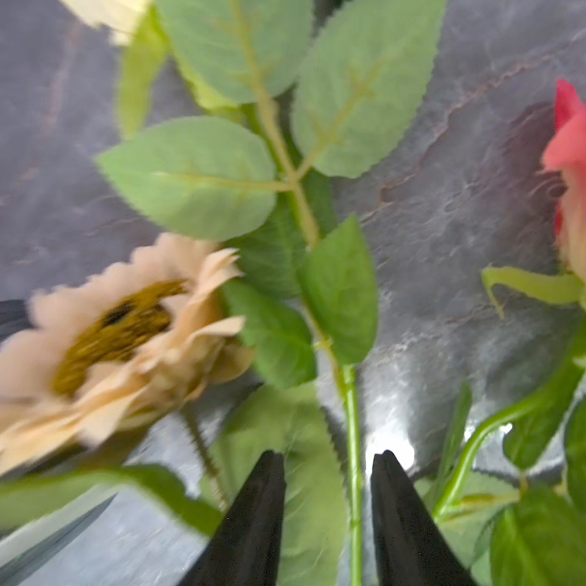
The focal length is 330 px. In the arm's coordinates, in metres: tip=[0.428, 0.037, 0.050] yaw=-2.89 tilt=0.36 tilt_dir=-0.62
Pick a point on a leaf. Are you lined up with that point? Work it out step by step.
Leaf: at (366, 72)
Going straight down, the gripper lands at: (346, 408)
Error right in the image ≈ 0.006 m
Error up in the image ≈ 0.102 m
Image right, in the arm's axes = (cos(yaw), sin(yaw)) = (cos(-2.89), sin(-2.89)) = (-0.969, -0.249)
Image up, in the arm's axes = (-sin(yaw), cos(yaw)) = (0.249, -0.969)
Move = error right · image right + error up · image up = 0.006 · (-0.969, -0.249) + 0.102 · (0.249, -0.969) = (0.020, -0.100) m
Goal = tip + move = (0.428, 0.037) + (0.020, -0.100) = (0.448, -0.063) m
Distance to move = √(0.020² + (-0.100)²) = 0.102 m
Lined up (within 0.02 m)? 0.102 ≥ 0.02, so no
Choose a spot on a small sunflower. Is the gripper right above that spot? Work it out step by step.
Small sunflower: at (128, 345)
Going straight down, the gripper lands at: (346, 408)
Error right in the image ≈ -0.058 m
Error up in the image ≈ 0.034 m
Image right, in the arm's axes = (cos(yaw), sin(yaw)) = (cos(-2.89), sin(-2.89)) = (-0.969, -0.249)
Image up, in the arm's axes = (-sin(yaw), cos(yaw)) = (0.249, -0.969)
Move = error right · image right + error up · image up = -0.058 · (-0.969, -0.249) + 0.034 · (0.249, -0.969) = (0.065, -0.019) m
Goal = tip + move = (0.428, 0.037) + (0.065, -0.019) = (0.493, 0.018) m
Distance to move = √(0.065² + (-0.019)²) = 0.068 m
Lined up (within 0.02 m)? 0.068 ≥ 0.02, so no
